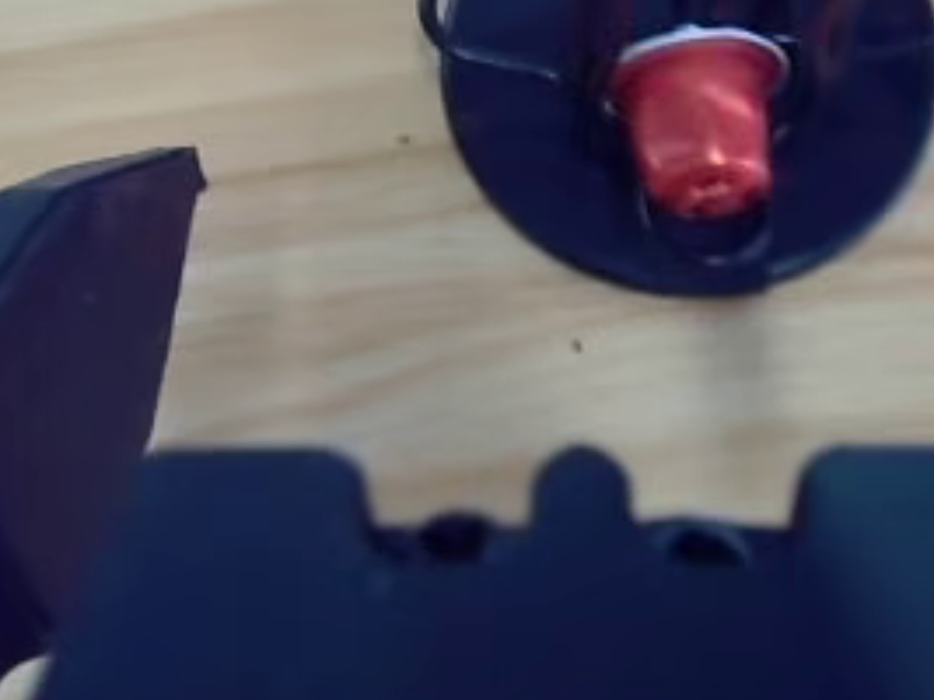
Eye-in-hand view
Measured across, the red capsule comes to 2.8 cm.
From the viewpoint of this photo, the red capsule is 18.6 cm away.
